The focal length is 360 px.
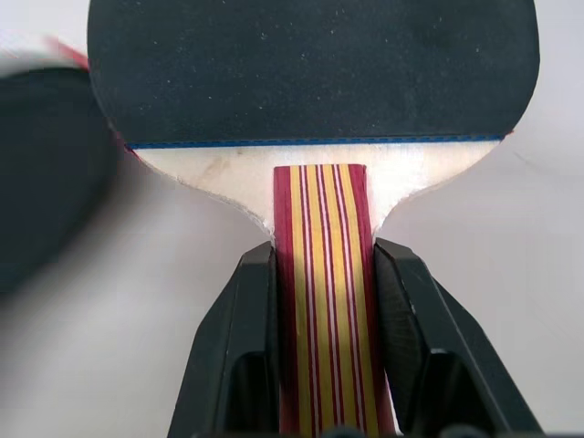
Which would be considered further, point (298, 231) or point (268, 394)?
point (298, 231)

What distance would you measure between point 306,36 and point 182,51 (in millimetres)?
37

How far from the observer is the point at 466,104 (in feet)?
0.354

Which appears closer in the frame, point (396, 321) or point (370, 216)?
point (396, 321)

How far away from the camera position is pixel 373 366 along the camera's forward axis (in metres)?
0.078

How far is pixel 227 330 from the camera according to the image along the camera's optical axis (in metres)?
0.065

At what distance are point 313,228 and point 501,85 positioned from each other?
75mm

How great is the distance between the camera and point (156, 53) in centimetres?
10.5

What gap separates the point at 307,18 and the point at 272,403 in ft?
0.337

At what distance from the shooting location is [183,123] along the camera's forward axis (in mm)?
104

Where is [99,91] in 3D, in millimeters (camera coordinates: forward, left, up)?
(104, 55, 37)

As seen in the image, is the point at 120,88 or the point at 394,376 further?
the point at 120,88

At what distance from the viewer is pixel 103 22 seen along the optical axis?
105 mm

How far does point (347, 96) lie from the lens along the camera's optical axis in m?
0.106

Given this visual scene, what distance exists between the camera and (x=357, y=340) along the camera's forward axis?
0.260 ft

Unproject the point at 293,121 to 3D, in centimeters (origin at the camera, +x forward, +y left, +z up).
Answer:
(10.5, -0.2, 2.8)

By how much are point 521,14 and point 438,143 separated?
50 mm

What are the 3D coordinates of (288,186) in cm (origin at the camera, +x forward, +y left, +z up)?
(9.6, 0.0, 0.9)

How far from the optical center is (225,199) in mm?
103

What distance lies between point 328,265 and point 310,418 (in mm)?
33
